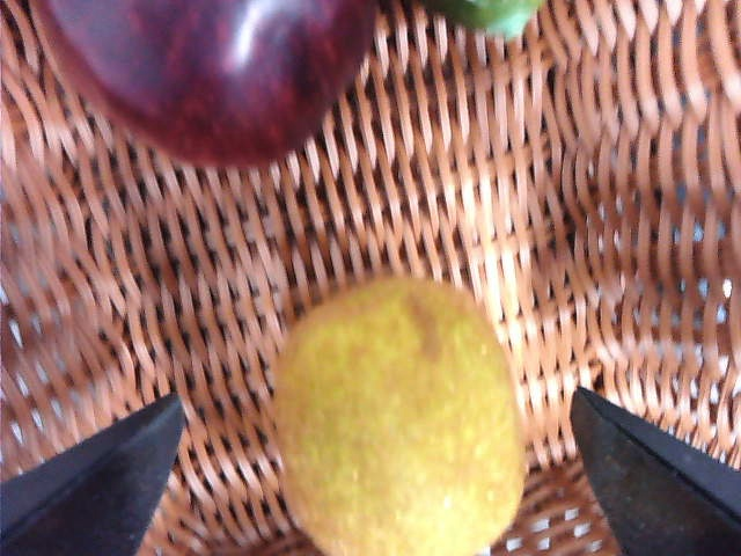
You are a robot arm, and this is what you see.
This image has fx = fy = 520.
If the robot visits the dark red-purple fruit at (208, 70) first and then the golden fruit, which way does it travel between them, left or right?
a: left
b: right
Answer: b
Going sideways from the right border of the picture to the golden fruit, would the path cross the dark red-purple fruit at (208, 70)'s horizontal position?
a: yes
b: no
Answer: b
